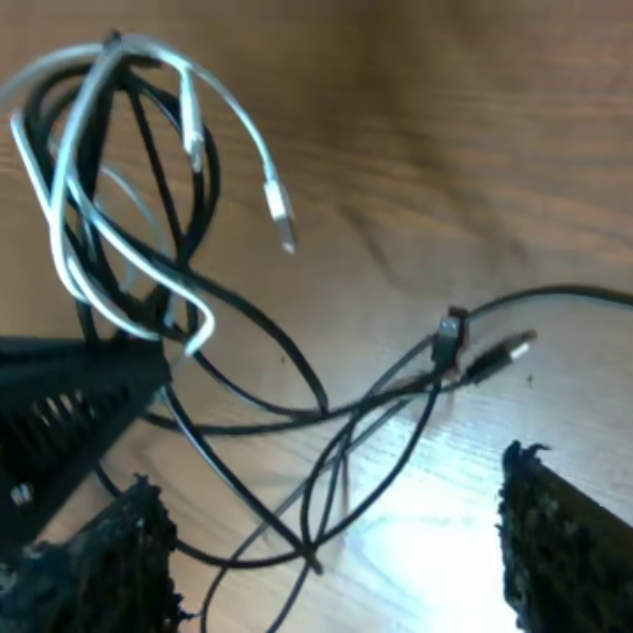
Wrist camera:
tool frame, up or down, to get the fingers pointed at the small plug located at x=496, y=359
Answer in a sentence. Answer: In the tool frame, the vertical direction toward the small plug located at x=496, y=359 is down.
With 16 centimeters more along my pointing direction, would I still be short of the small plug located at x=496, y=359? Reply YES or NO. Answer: YES.
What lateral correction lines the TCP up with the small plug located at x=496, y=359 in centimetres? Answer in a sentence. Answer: The sideways correction needed to align the end effector with the small plug located at x=496, y=359 is 11.3 centimeters to the right.
